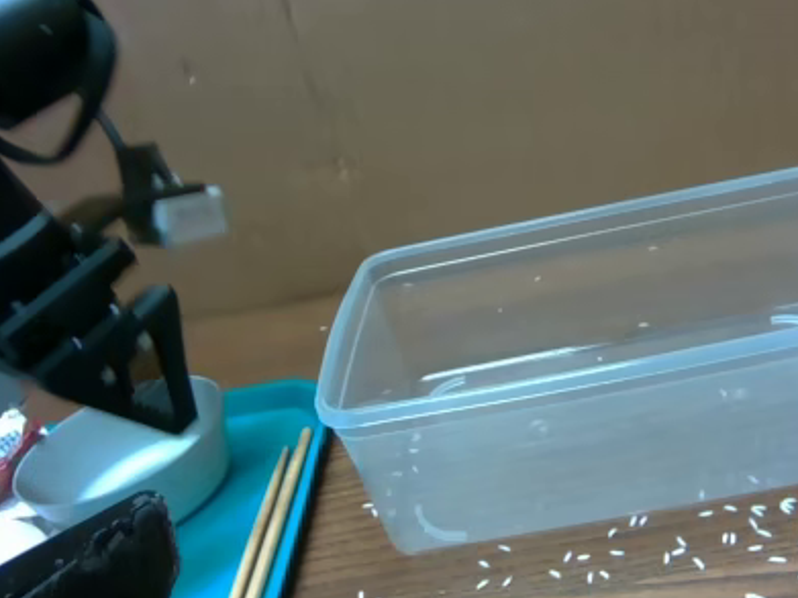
> What's the along-axis gap between the gripper tips and the teal tray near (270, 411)?
326mm.
> Tell me the sideways offset of the teal tray relative to the end effector.
160mm left.
